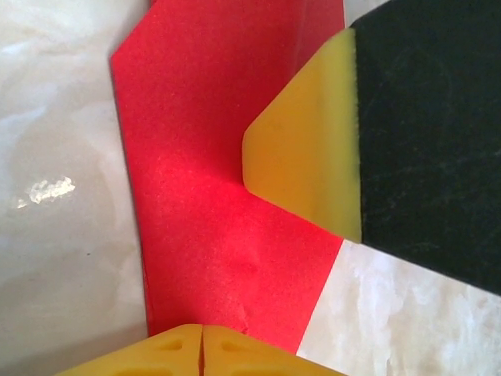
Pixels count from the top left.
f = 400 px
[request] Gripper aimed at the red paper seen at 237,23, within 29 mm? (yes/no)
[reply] No
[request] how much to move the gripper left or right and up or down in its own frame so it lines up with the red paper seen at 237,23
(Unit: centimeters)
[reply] Right by 0.9 cm and up by 6.8 cm
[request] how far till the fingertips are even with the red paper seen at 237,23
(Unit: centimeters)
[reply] Roughly 5.1 cm
